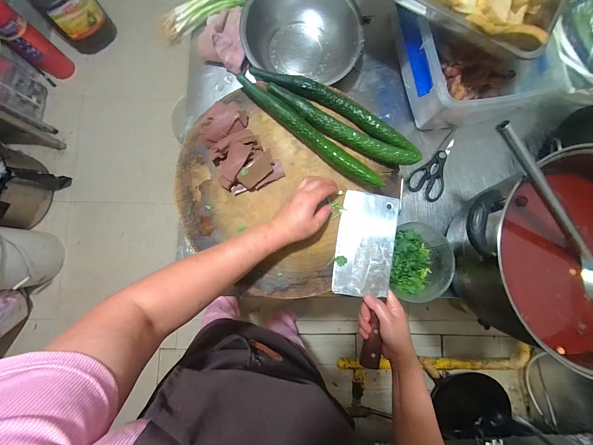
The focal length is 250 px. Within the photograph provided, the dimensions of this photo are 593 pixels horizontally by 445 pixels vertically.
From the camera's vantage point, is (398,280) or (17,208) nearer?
(398,280)

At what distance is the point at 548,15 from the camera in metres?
0.464

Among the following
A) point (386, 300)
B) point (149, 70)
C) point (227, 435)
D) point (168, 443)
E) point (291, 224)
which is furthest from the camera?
point (149, 70)

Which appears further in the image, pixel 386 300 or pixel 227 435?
pixel 386 300

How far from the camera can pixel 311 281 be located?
45.1 cm

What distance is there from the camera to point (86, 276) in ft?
4.109

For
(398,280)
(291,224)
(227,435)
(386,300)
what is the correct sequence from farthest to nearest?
(398,280)
(386,300)
(291,224)
(227,435)

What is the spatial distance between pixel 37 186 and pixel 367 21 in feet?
5.014

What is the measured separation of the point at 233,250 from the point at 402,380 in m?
0.323

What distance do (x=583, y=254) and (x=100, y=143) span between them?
1.907m

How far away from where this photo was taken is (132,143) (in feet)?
4.963

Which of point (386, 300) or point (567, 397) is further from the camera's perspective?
point (567, 397)

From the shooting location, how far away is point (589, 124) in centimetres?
57.7

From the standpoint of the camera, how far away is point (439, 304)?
1294 mm

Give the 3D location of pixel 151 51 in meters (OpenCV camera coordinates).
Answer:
(-0.826, -0.975, 1.436)

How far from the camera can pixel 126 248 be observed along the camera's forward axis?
127.7cm

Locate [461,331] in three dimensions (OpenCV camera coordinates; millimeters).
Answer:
(839, 554, 1282)

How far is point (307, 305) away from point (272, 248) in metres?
1.006

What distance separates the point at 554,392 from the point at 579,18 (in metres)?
1.433

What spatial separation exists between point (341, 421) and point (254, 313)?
1094 mm

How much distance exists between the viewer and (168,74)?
4.963 ft

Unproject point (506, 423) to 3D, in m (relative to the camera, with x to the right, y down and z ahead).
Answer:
(0.961, 0.918, 1.155)

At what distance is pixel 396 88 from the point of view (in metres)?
0.613
